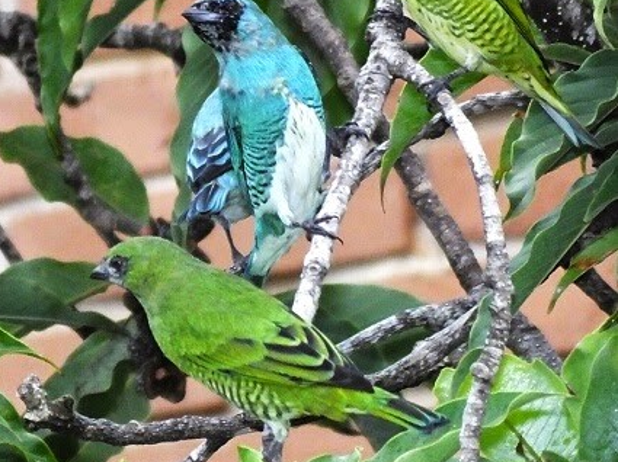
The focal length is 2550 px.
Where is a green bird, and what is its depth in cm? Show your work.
Pixel: (249, 345)
Opposite edges: (106, 257), (429, 429)
Size in the image = sqrt((429 - 106)**2 + (429 - 257)**2) = 366 px
True size ~ 14.3 cm
Distance from the camera = focal length * true size / size in the image = 2550 * 14.3 / 366 = 99.6 cm
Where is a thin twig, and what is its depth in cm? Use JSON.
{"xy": [492, 265], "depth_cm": 84.0}
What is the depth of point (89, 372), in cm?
114.0
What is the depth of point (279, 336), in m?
0.972
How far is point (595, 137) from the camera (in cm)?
100.6
